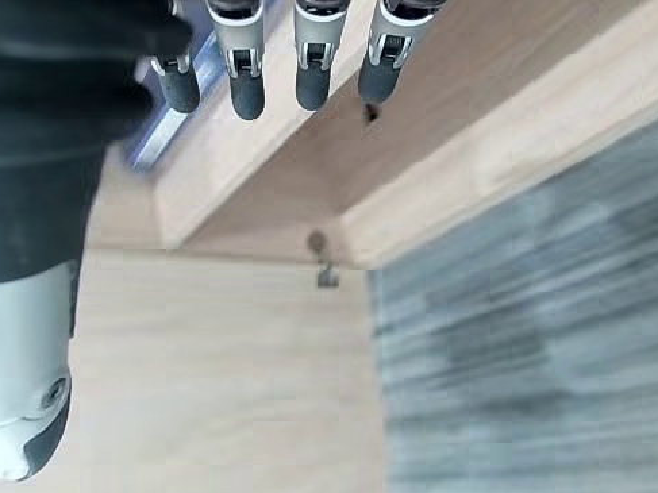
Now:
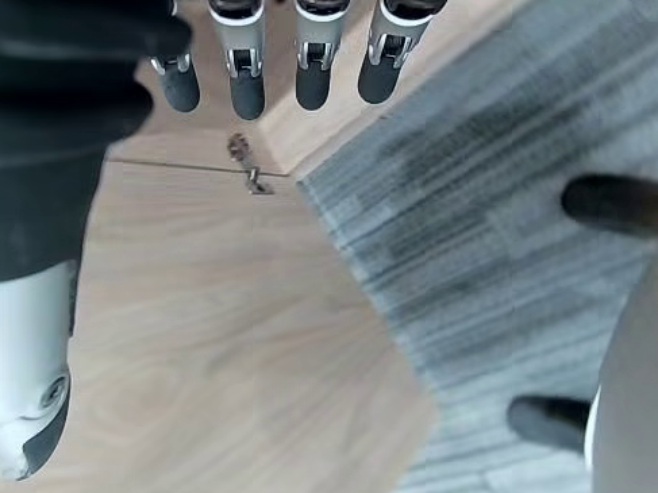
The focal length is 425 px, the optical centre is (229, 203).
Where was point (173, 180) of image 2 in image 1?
[247, 271]
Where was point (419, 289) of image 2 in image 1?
[471, 401]
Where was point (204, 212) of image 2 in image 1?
[268, 299]
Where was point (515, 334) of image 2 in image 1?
[558, 470]
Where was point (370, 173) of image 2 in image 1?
[438, 279]
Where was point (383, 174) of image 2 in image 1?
[449, 283]
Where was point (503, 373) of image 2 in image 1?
out of view
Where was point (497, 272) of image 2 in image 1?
[549, 404]
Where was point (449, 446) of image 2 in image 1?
out of view
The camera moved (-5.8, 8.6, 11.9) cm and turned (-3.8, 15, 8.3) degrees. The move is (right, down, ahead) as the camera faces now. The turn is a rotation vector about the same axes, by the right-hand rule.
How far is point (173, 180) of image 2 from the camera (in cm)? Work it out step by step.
In image 1: (247, 271)
Lens distortion: small
Without the rotation = (247, 271) rotated by (3.8, -15, -8.3) degrees = (143, 248)
Parallax in y = 248 - 180 = 68 px
Pixels from centre = 248 - 203 = 45 px
Depth = (focal length * move down - pixels from centre * move ahead) / parallax = (425 * 8.6 - 45 * 11.9) / 68 = (3655 - 535.5) / 68 = 3119.5 / 68 = 45.9 cm
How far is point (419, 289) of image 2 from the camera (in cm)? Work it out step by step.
In image 1: (471, 401)
Lens distortion: small
Without the rotation = (471, 401) rotated by (3.8, -15, -8.3) degrees = (356, 324)
Parallax in x = 356 - 419 = -63 px
Pixels from centre = 356 - 229 = 127 px
Depth = (focal length * move right - pixels from centre * move ahead) / parallax = (425 * (-5.8) - 127 * 11.9) / (-63) = (-2465 - 1511.3) / (-63) = -3976.3 / (-63) = 63.1 cm
